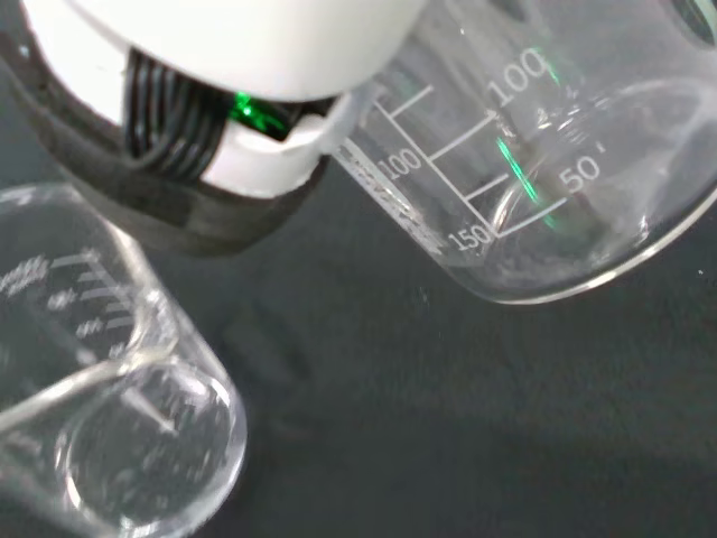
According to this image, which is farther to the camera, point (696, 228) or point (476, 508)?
point (696, 228)

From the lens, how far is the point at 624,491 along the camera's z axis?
0.695 ft

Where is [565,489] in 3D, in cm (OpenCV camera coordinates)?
(6.3, 6.8, 21.5)

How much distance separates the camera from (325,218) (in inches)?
11.51

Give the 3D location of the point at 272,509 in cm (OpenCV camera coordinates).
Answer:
(-2.9, 7.9, 22.7)

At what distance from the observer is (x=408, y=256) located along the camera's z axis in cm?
27.4

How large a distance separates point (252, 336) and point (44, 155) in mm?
165

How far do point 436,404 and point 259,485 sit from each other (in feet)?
0.217

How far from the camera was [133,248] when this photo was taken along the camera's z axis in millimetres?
301

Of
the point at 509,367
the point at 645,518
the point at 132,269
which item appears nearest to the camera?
the point at 645,518

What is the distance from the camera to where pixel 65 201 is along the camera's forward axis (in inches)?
12.78

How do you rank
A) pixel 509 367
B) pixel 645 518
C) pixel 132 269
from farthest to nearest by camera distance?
pixel 132 269
pixel 509 367
pixel 645 518

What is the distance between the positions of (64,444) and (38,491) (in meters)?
0.018

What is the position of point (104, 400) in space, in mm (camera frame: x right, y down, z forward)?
(-96, 49, 259)

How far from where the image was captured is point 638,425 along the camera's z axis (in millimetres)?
222

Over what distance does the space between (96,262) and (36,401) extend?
0.213 feet

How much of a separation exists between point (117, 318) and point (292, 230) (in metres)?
0.080

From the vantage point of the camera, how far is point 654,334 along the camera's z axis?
238 mm

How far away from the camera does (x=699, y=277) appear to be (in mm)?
248

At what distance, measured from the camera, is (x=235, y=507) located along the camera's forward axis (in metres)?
0.230

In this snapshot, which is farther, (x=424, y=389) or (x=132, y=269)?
(x=132, y=269)

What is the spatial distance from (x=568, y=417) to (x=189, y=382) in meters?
0.136

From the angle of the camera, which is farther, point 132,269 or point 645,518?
point 132,269
